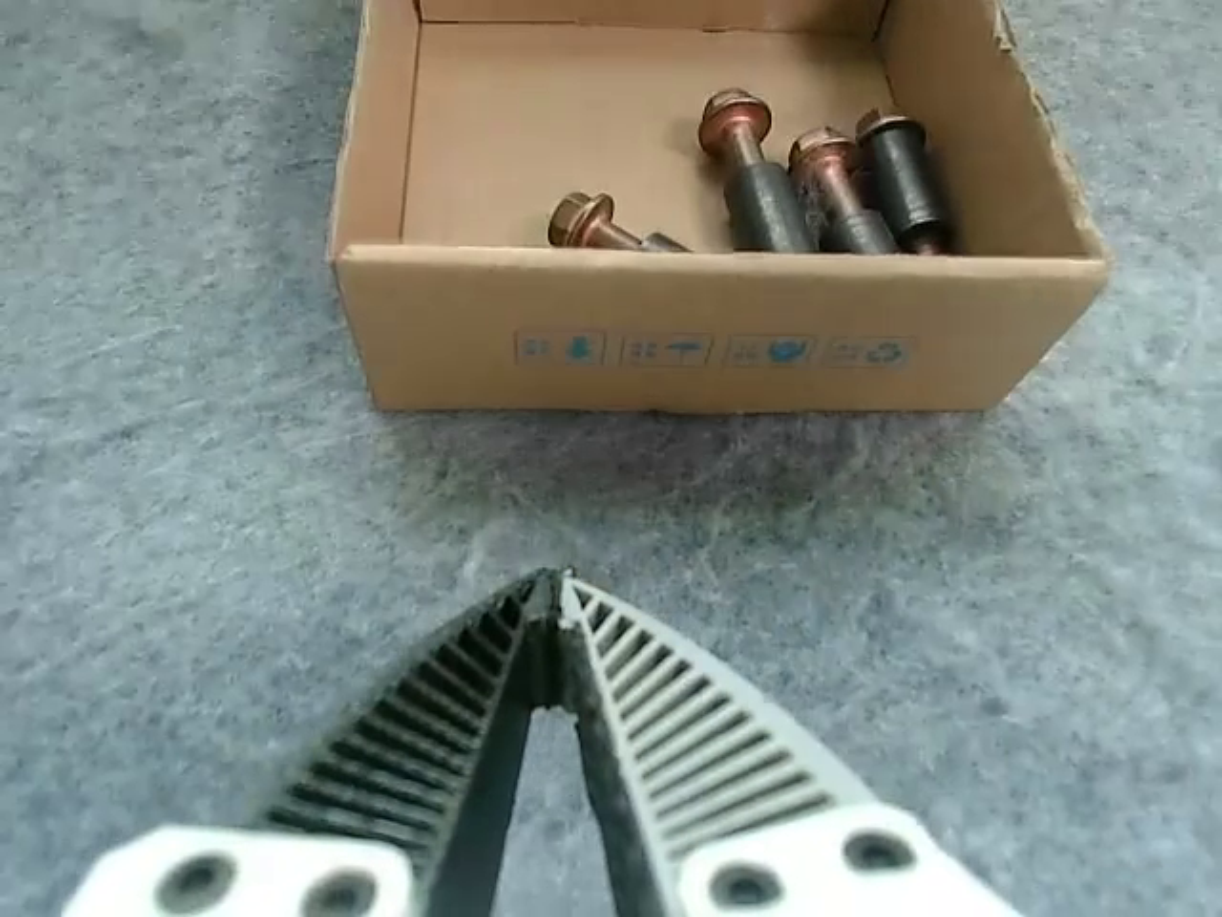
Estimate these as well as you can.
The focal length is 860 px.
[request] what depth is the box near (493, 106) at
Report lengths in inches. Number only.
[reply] 9.9
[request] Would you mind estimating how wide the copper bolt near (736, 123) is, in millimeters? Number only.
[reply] 19
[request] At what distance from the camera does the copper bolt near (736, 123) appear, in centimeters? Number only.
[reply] 23.4
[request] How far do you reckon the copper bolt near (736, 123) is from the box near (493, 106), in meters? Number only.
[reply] 0.071
